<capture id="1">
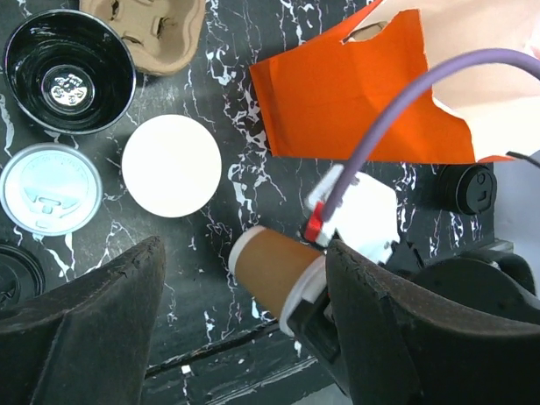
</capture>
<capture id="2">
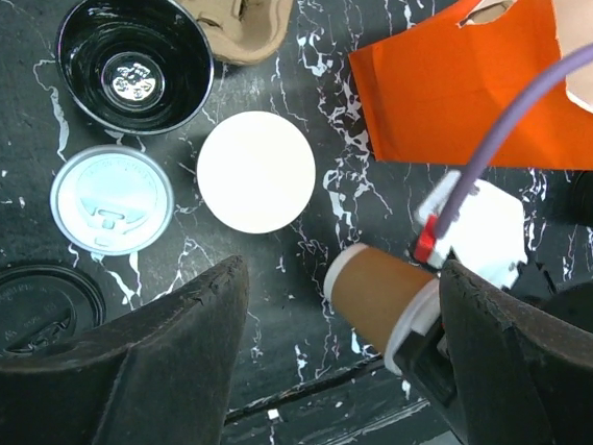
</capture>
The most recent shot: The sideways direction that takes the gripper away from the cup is right.
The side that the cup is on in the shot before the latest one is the left.
